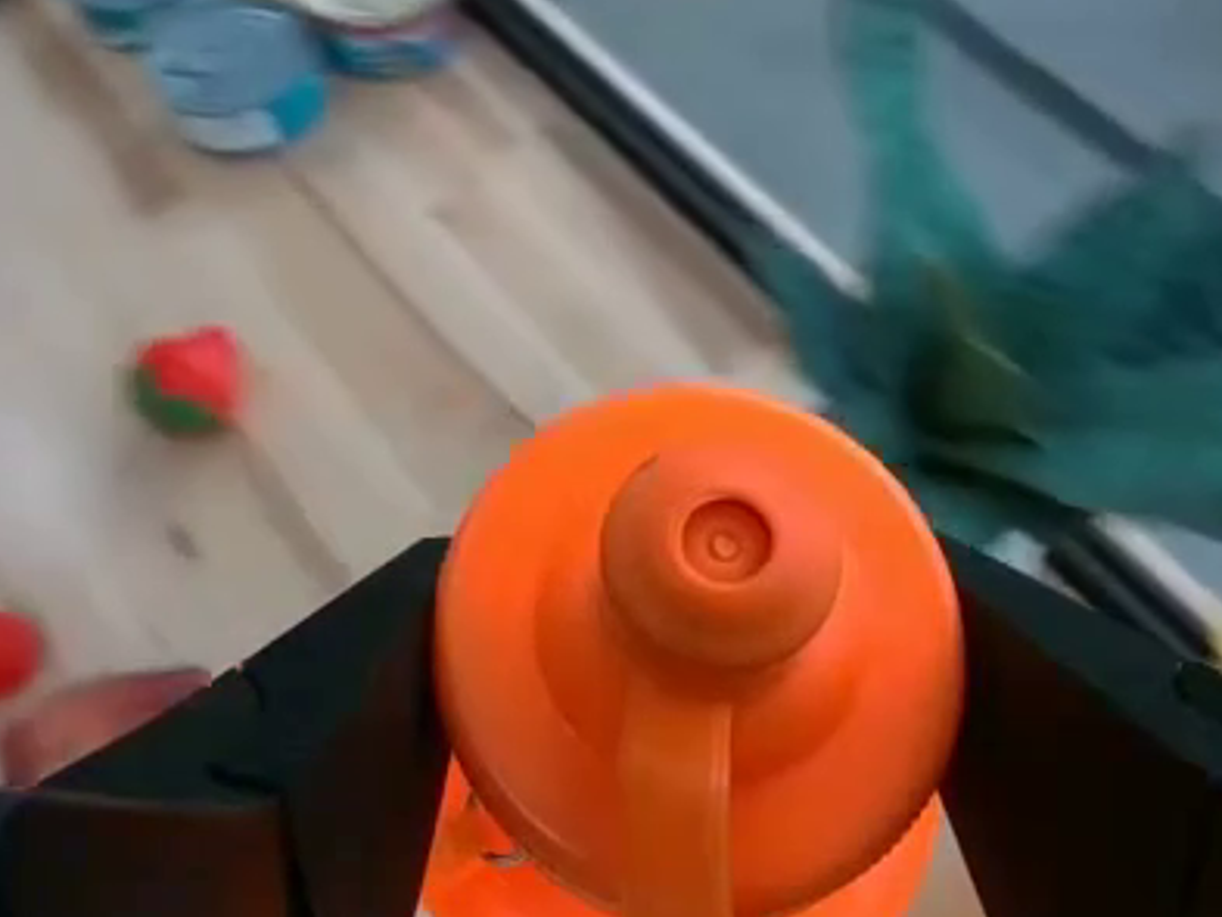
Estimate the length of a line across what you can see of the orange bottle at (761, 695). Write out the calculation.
Real size ~ 4.3 cm
Edge pixels: (437, 673), (958, 709)
Size in pixels = sqrt((958 - 437)**2 + (709 - 673)**2) = 522 px
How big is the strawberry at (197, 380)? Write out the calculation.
Real size ~ 4.3 cm
Edge pixels: (132, 380), (240, 380)
Size in pixels = 240 - 132 = 108 px
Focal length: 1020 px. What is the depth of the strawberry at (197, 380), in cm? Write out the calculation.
Depth = focal length * real size / size in pixels = 1020 * 4.3 / 108 = 40.6 cm
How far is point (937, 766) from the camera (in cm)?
8.3
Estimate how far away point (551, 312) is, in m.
0.480
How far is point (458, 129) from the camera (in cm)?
53.3
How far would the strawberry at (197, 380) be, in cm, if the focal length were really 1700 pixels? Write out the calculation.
Depth = focal length * real size / size in pixels = 1700 * 4.3 / 108 = 67.7 cm
